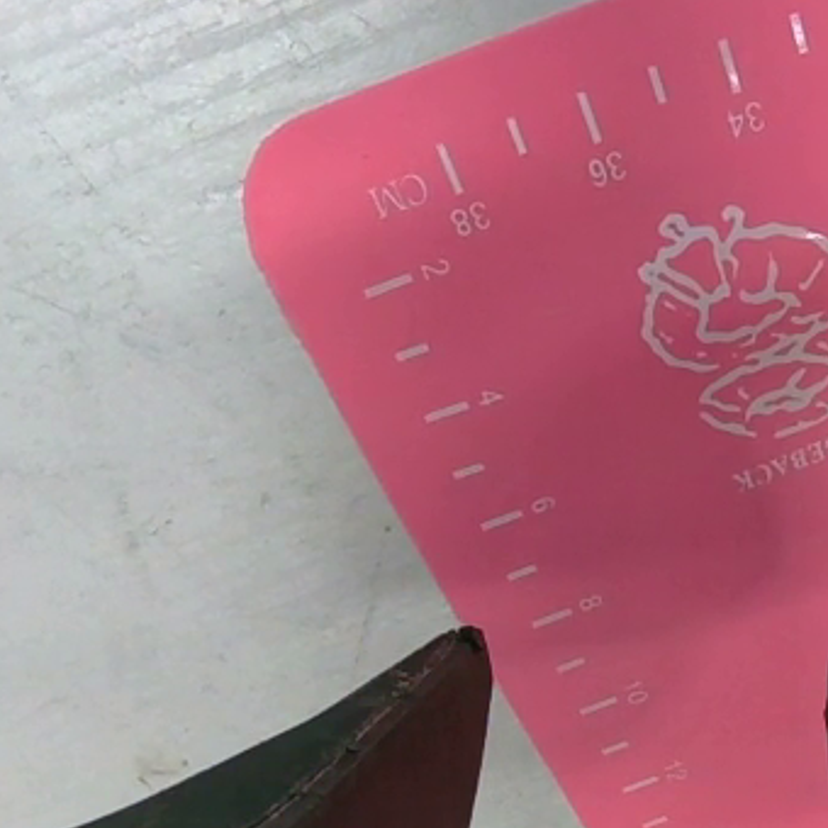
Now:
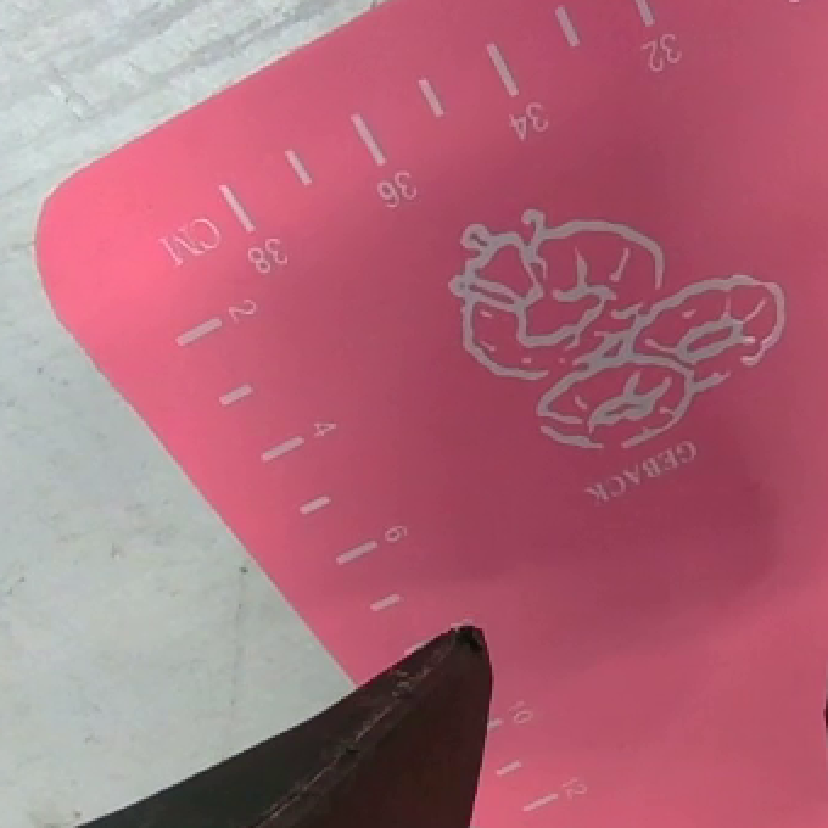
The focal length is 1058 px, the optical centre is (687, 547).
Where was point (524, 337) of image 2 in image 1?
[703, 332]
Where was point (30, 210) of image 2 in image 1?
[240, 151]
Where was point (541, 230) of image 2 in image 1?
[739, 228]
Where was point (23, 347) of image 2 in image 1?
[209, 288]
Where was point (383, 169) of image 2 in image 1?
[598, 147]
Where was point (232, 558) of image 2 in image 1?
[380, 518]
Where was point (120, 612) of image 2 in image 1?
[261, 562]
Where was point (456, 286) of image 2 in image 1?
[645, 272]
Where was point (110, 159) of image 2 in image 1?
[327, 109]
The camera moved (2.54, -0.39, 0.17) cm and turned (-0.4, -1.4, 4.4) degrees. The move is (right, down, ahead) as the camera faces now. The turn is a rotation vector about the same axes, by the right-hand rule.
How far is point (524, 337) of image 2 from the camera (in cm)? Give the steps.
In image 1: (703, 332)
Lens distortion: small
Corrected for the turn = (703, 332) rotated by (0.4, 1.4, -4.4) degrees = (712, 323)
Disparity in x = 712 - 524 = 188 px
Pixels from centre = 712 - 687 = 25 px
Depth = (focal length * move right - pixels from centre * move ahead) / disparity = (1058 * 2.54 - 25 * 0.17) / 188 = (2687.32 - 4.25) / 188 = 2683.07 / 188 = 14.3 cm
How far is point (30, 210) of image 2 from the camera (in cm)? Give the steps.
In image 1: (240, 151)
Lens distortion: too large to triangulate
Depth by eye ~ 13.0 cm
